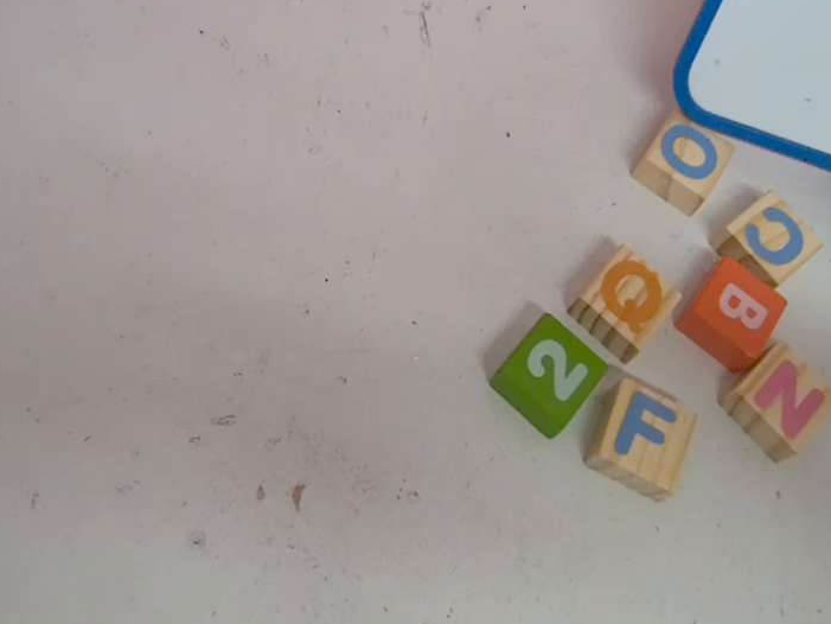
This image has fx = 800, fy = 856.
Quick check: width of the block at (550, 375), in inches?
1.2
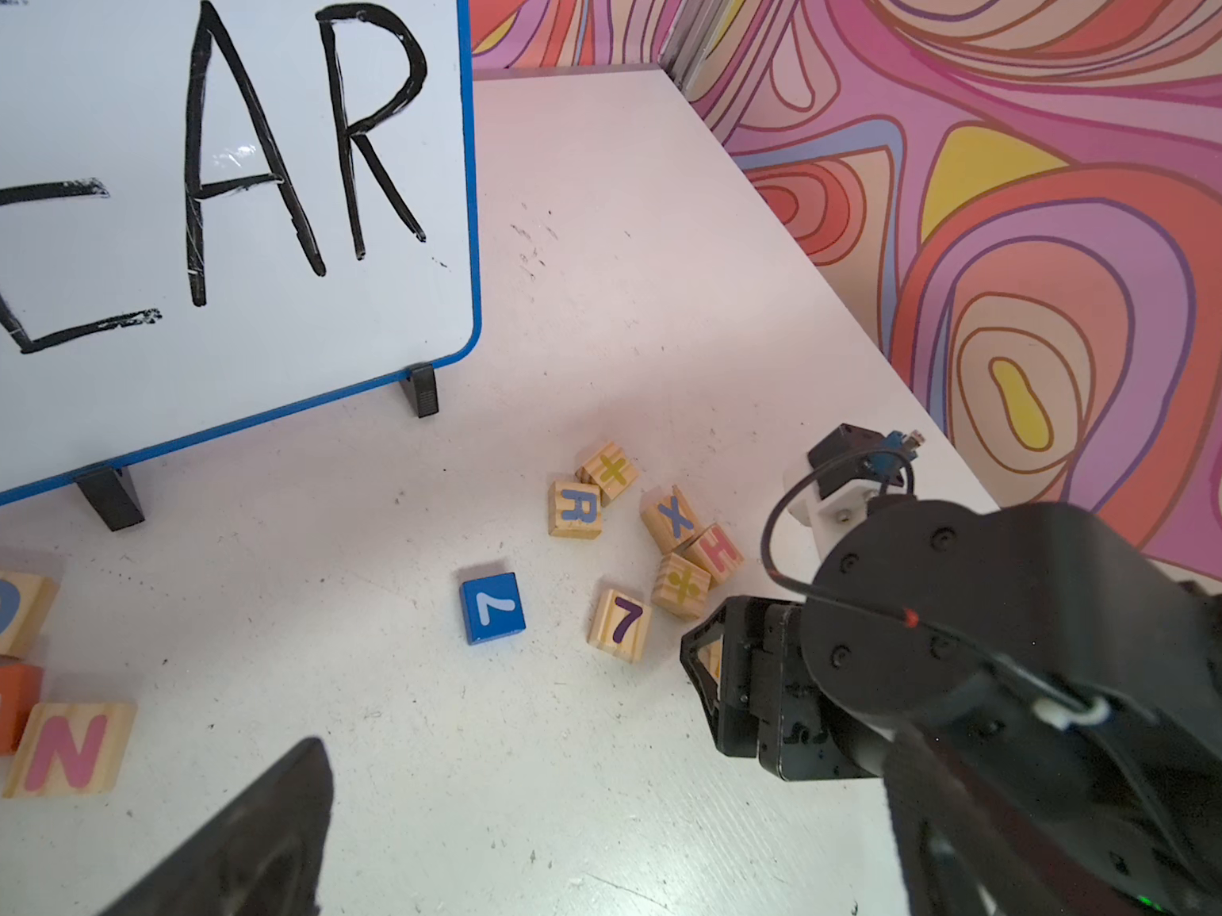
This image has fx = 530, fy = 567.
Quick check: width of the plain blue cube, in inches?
1.2
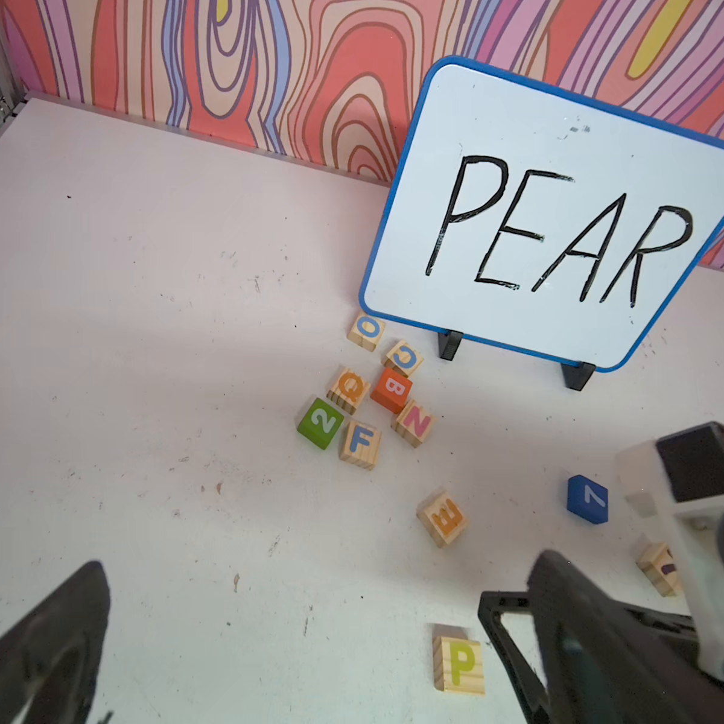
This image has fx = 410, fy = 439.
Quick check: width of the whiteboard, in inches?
11.7
